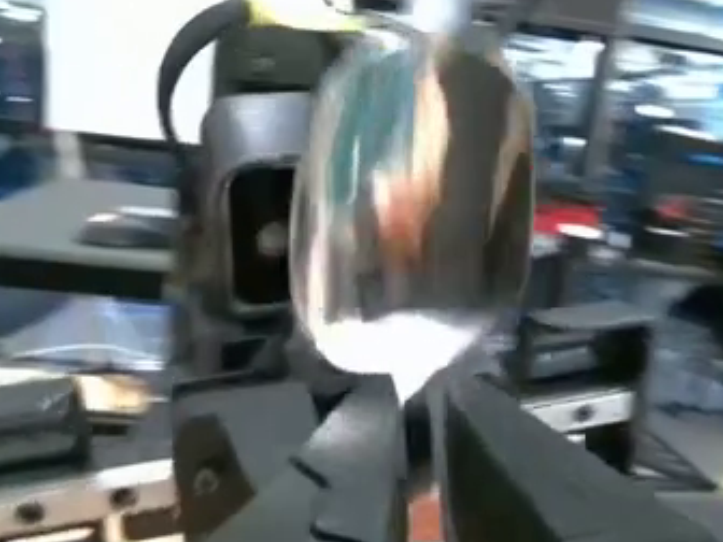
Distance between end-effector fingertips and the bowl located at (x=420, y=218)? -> 1.5 inches
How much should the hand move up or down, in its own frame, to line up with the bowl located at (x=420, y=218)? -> 0.8 inches up
